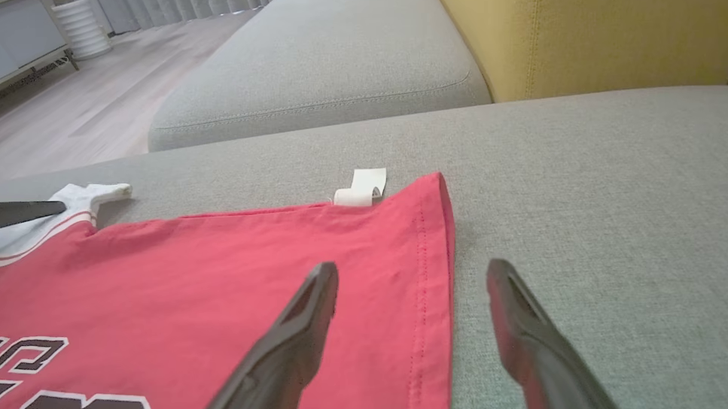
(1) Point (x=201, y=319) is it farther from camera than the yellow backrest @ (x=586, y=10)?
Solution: Nope
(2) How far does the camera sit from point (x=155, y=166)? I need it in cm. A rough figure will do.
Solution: 41
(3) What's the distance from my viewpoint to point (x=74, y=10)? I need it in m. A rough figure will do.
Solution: 2.88
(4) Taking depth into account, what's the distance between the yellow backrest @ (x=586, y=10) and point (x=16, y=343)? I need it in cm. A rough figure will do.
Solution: 59
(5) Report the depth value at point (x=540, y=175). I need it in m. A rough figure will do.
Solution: 0.26
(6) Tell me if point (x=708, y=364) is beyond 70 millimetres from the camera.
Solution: Yep
